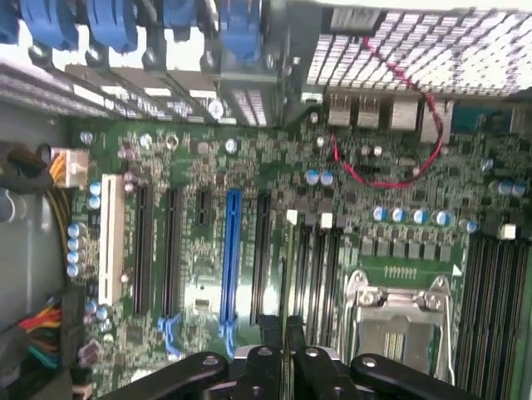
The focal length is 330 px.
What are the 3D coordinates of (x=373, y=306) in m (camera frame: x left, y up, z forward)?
(-0.073, -0.069, 0.219)

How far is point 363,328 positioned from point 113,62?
21.1cm

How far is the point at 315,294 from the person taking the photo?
22.4 cm

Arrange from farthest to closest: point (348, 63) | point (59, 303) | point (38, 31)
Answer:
point (59, 303) > point (348, 63) > point (38, 31)

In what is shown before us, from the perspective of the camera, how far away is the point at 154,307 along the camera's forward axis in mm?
231

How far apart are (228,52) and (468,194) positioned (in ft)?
0.62

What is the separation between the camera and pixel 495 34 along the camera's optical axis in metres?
0.11

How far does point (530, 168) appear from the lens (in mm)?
215

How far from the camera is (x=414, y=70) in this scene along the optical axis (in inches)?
5.92

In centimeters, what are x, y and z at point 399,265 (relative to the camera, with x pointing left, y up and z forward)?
(-9.1, -4.2, 22.2)

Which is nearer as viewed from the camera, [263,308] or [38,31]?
[38,31]

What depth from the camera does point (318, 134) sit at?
0.22 m

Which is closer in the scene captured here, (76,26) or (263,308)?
(76,26)

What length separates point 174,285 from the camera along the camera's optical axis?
226mm

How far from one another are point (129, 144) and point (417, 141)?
7.33 inches

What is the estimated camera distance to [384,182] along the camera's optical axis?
0.717ft

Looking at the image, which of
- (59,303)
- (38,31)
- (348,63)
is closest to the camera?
(38,31)

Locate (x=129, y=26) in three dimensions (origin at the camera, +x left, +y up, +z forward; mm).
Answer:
(43, 56, 102)

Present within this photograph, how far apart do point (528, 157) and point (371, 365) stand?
8.08 inches

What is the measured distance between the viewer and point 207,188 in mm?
223

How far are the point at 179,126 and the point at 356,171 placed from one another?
4.85 inches

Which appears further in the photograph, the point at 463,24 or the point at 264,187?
the point at 264,187

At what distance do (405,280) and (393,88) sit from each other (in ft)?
0.42
